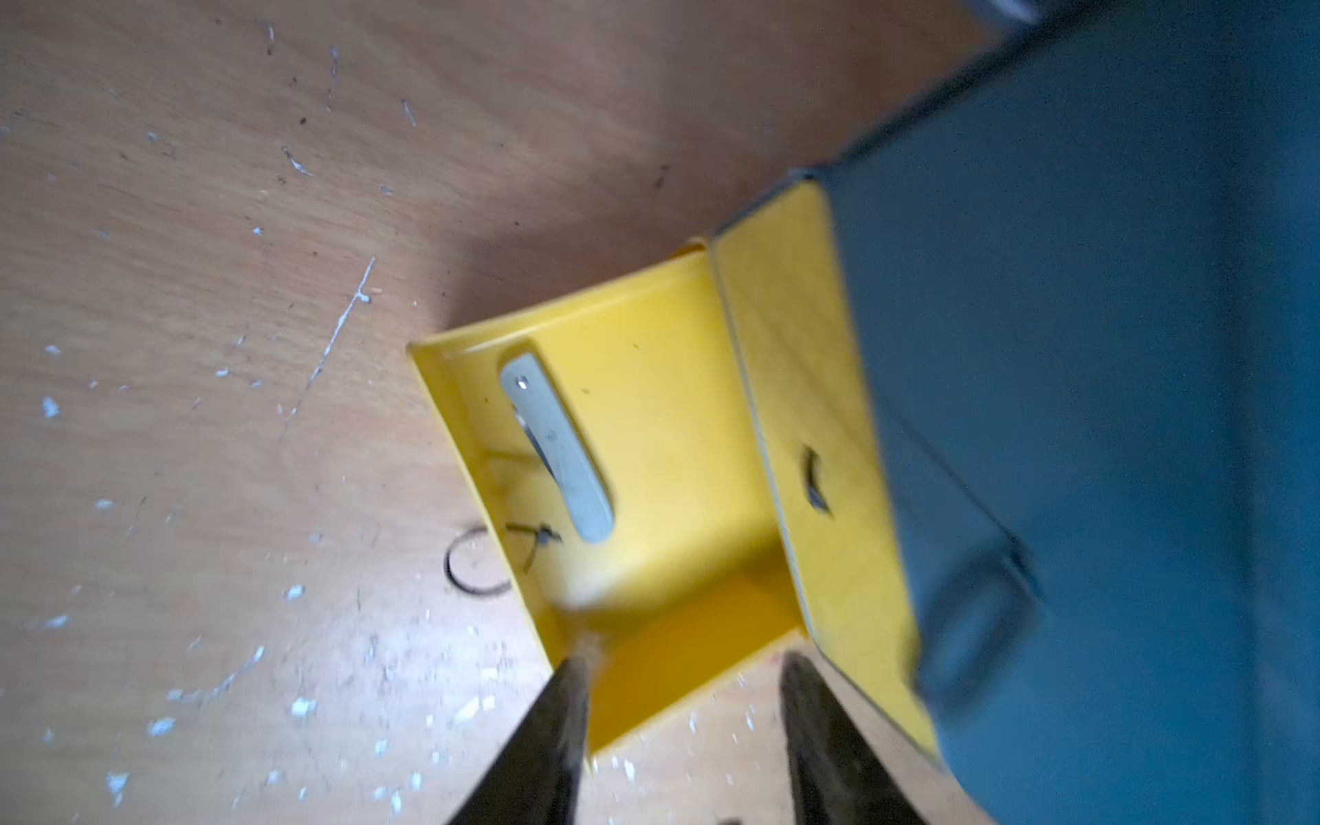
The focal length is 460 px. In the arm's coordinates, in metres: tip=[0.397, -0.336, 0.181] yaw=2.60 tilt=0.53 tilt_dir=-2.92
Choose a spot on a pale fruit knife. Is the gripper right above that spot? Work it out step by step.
Pale fruit knife: pixel (557, 447)
Going straight down, the gripper lands at: (547, 480)
Offset right in the picture ≈ 0.004 m
Offset up in the picture ≈ 0.018 m
Picture right, in the arm's axes = (cos(yaw), sin(yaw)) = (cos(2.60), sin(2.60)) = (-0.857, 0.516)
Picture up, in the arm's axes = (-sin(yaw), cos(yaw)) = (-0.516, -0.857)
Move = offset right · picture right + offset up · picture up = 0.004 · (-0.857, 0.516) + 0.018 · (-0.516, -0.857) = (-0.013, -0.013) m
Target = tip + move = (0.397, -0.336) + (-0.013, -0.013) = (0.384, -0.349) m
Distance to move = √((-0.013)² + (-0.013)²) = 0.018 m
Lined up (within 0.02 m)? 0.018 < 0.02, so yes
